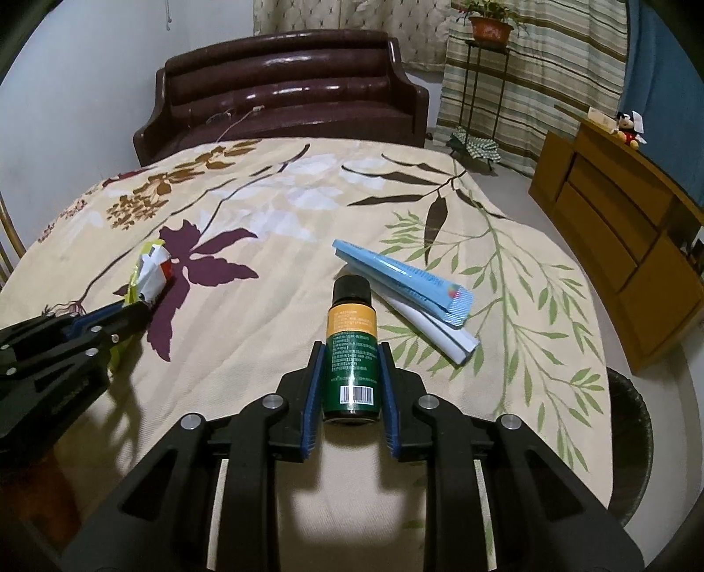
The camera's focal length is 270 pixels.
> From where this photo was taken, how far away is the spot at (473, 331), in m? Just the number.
0.146
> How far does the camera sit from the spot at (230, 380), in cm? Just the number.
12.5
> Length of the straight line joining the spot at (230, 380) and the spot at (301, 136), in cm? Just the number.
156.9
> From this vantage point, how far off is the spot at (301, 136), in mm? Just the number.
1385
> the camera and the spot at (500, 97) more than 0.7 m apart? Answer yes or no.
yes
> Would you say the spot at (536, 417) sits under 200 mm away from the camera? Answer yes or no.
yes
